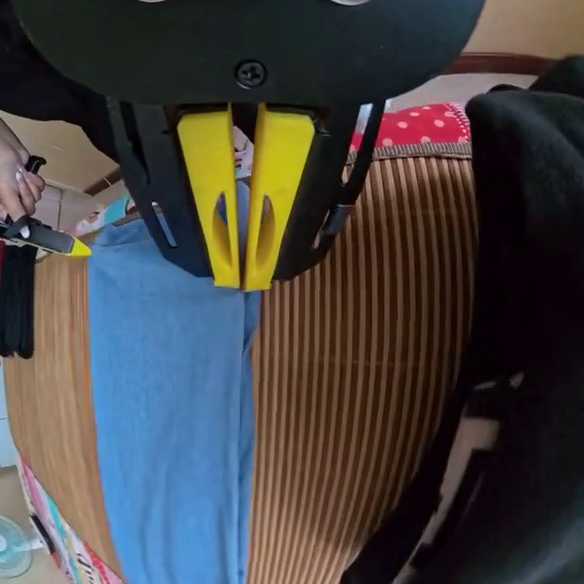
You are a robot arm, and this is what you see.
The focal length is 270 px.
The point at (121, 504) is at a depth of 32.0 centimetres.
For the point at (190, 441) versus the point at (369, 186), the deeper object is the point at (190, 441).
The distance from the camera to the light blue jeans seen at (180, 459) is 27.5 centimetres.
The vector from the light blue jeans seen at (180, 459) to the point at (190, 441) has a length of 3.9 centimetres.
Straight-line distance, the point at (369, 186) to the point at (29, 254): 96.2 centimetres.
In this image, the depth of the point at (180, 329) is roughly 28.5 centimetres.
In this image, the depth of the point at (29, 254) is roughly 56.4 centimetres.
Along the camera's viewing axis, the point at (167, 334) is 29.3 centimetres out.
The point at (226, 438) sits 25.5 centimetres from the camera.
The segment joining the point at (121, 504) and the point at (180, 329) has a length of 38.4 centimetres.
